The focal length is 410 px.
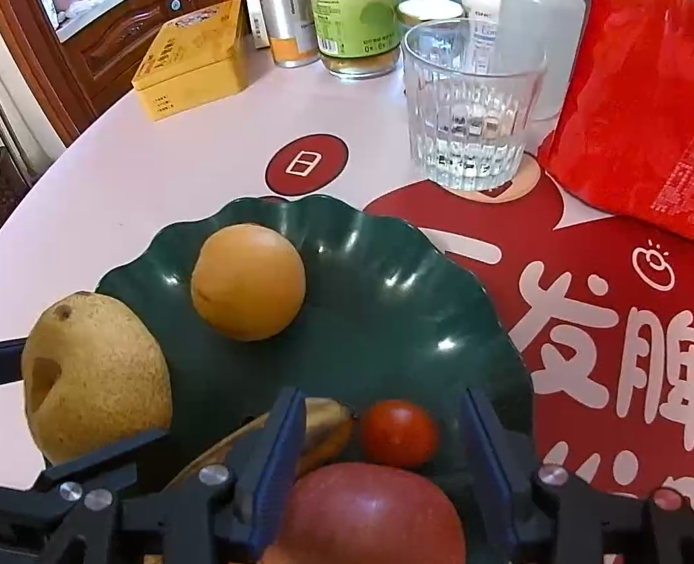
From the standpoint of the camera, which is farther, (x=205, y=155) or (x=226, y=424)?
(x=205, y=155)

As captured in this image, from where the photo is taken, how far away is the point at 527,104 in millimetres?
196

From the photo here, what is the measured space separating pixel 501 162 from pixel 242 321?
174 millimetres

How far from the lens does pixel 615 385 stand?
16.5 cm

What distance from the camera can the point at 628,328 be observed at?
179 mm

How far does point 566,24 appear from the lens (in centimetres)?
19.9

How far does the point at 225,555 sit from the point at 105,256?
255 millimetres

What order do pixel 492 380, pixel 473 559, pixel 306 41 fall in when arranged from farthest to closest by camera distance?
pixel 306 41 > pixel 492 380 > pixel 473 559

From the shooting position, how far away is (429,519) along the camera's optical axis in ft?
0.340

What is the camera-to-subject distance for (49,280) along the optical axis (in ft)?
0.837

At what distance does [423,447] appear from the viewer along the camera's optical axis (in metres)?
0.144

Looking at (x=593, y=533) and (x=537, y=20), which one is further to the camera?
(x=537, y=20)

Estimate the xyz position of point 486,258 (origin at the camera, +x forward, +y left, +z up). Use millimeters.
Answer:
(214, -77, 13)

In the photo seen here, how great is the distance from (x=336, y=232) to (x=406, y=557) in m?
0.151

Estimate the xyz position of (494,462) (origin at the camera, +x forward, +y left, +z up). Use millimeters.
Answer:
(79, -32, -40)

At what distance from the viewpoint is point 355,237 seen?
0.200 m

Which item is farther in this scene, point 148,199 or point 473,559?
point 148,199

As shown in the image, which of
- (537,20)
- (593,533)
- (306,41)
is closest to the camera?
(593,533)

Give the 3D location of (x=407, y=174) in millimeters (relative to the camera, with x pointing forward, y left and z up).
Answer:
(256, -39, 70)

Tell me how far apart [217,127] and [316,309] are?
0.693 ft

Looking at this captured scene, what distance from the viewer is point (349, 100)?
0.311 metres

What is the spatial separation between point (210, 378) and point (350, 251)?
9.4cm

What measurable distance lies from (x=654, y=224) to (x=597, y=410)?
0.438 feet
